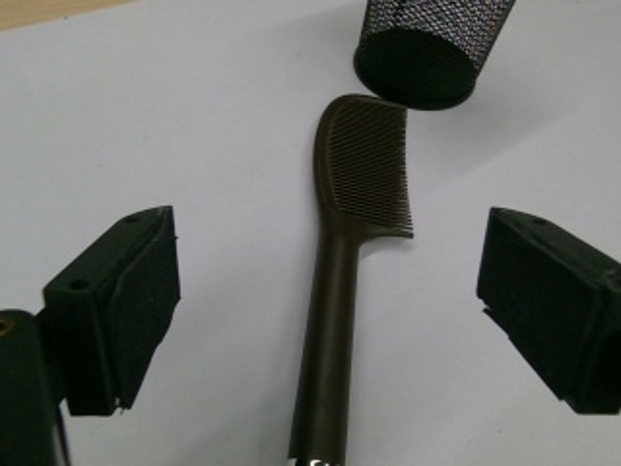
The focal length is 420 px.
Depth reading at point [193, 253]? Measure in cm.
19.1 centimeters

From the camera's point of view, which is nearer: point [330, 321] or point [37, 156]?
Point [330, 321]

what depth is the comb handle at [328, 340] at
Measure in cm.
15.7 centimeters

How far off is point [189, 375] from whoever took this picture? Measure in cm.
16.1 centimeters

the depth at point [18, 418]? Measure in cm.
5.1 centimeters

